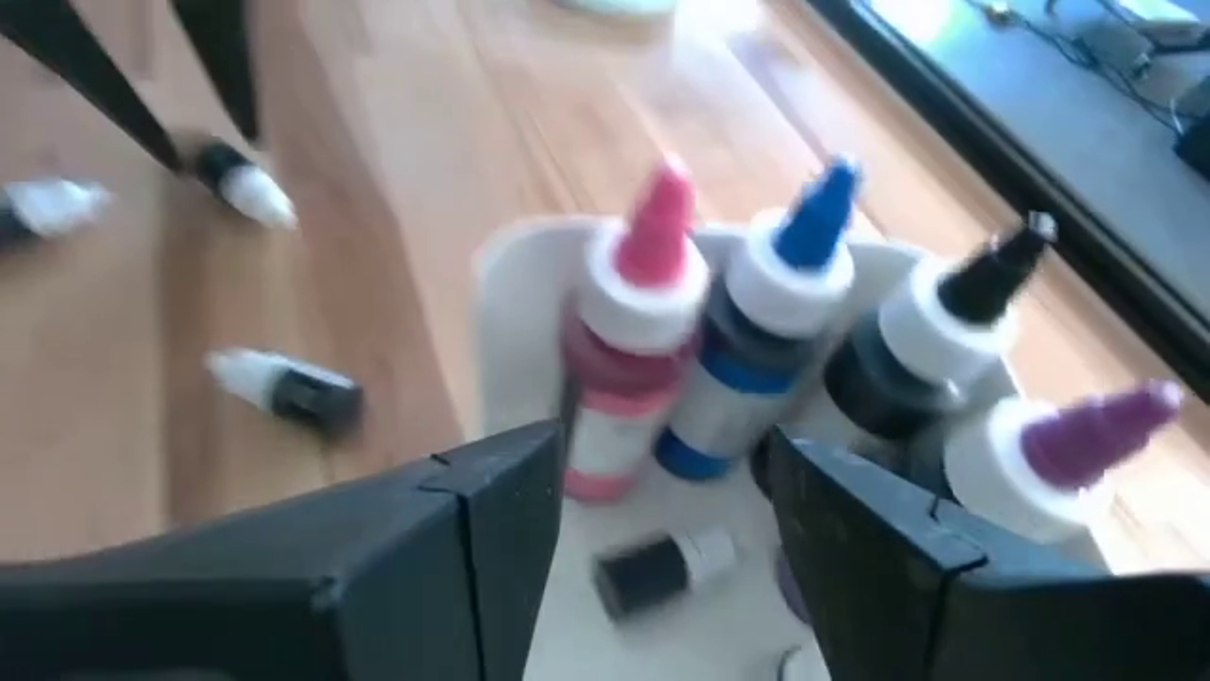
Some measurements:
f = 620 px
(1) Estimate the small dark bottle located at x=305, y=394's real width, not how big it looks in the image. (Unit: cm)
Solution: 1.7 centimeters
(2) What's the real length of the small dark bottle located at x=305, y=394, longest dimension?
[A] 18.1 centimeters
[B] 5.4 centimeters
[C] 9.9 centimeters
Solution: B
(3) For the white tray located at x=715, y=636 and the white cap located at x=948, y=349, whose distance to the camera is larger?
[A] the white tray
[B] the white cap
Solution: A
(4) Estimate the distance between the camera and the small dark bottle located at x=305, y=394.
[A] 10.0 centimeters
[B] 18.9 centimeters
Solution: B
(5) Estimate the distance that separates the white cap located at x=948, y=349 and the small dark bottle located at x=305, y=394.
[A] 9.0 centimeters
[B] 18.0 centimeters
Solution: B
